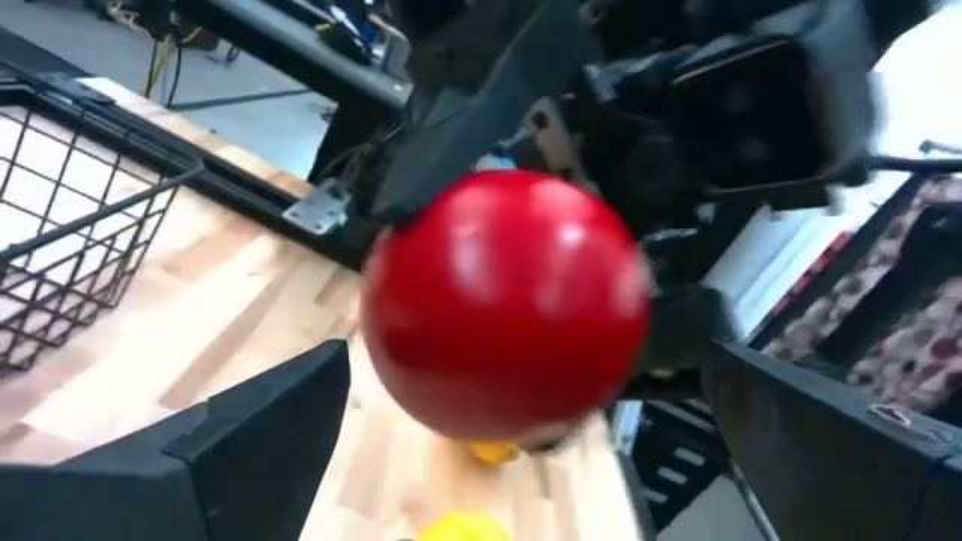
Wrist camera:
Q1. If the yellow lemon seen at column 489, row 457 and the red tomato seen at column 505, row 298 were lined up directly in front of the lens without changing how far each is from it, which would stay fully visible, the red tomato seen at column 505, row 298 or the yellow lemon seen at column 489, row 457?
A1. the red tomato

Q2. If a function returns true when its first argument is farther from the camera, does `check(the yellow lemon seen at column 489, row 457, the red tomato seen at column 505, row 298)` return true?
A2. yes

